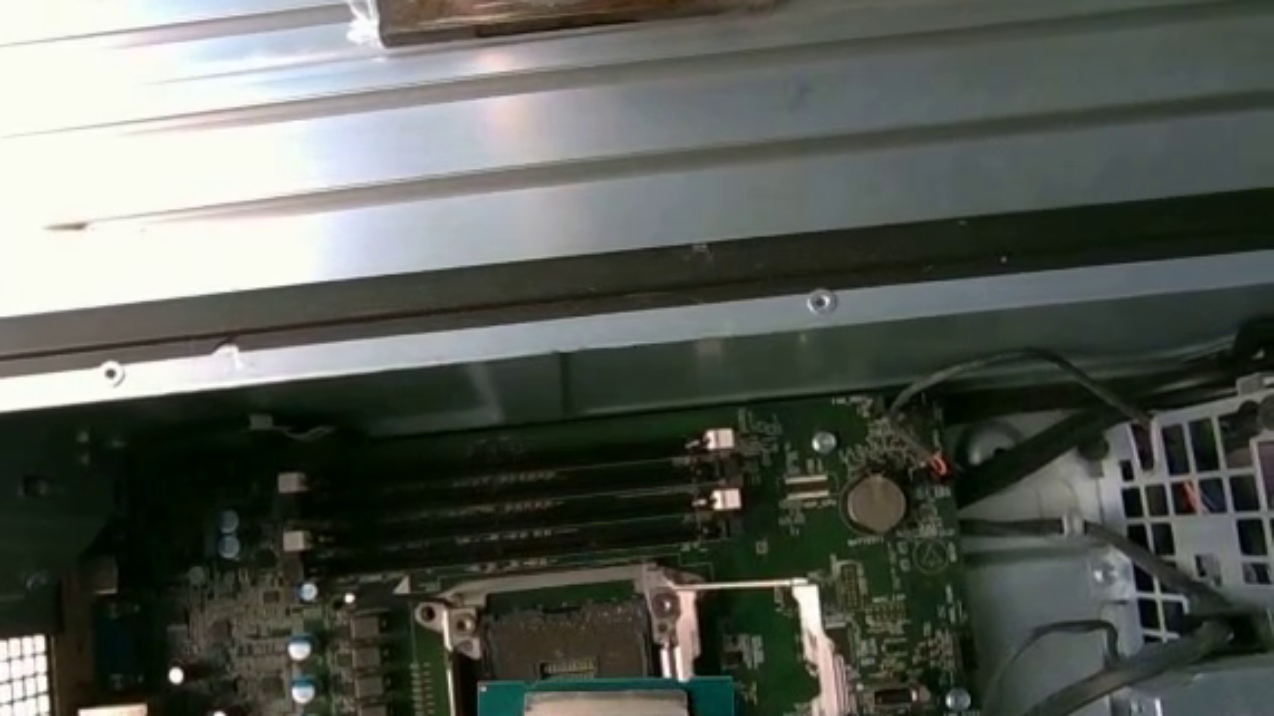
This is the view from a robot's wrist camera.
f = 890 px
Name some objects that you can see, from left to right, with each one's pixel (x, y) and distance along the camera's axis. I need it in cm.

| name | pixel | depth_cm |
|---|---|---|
| black ram slot | [596, 480] | 31.4 |
| black ram slot | [619, 453] | 31.4 |
| black cable | [1159, 567] | 29.4 |

